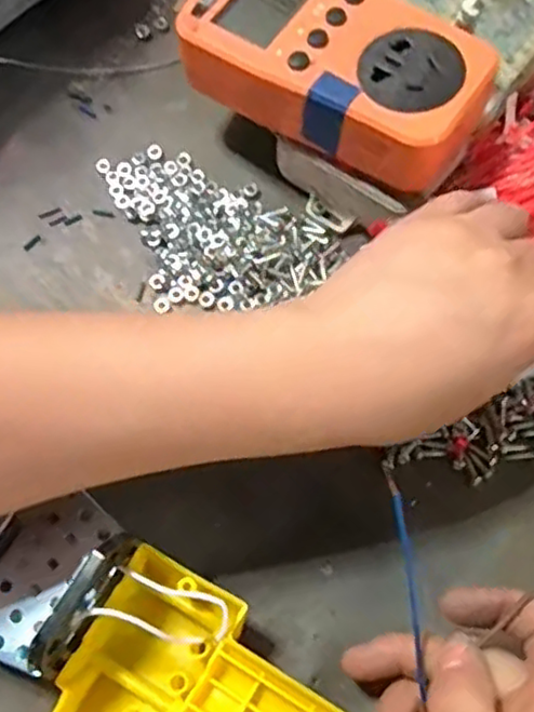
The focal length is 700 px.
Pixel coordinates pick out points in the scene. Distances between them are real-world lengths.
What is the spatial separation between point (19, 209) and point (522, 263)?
23.5cm

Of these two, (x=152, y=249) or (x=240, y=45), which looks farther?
(x=152, y=249)

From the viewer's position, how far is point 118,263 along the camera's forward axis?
34.2cm

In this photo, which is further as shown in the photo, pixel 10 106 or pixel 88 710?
pixel 10 106

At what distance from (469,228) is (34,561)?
200 mm

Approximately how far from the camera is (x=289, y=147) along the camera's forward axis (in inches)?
13.05

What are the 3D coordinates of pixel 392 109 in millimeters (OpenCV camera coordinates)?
(49, -95, 287)

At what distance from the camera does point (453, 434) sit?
29.8 cm

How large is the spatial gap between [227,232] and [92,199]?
7.1 centimetres

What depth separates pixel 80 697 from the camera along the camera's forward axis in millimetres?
256

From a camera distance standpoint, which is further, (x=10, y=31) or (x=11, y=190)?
(x=10, y=31)

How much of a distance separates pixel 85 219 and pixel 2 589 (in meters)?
0.181

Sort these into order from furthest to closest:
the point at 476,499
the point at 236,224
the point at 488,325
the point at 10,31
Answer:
the point at 10,31 > the point at 236,224 > the point at 476,499 > the point at 488,325

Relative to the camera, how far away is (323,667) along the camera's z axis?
0.870ft

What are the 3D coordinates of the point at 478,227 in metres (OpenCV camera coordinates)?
(0.074, -0.044, 0.254)

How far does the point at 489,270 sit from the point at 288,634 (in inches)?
6.22

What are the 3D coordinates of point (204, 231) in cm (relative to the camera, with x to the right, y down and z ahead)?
(-2.9, -5.7, 33.8)

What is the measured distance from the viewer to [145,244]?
0.343 m

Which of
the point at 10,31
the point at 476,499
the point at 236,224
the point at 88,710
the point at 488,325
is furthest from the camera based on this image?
the point at 10,31

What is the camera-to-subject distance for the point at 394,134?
0.948 feet

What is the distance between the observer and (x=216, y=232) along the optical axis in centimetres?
33.7

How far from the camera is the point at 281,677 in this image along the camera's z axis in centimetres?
24.2

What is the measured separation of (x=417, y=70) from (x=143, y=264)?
0.145 m
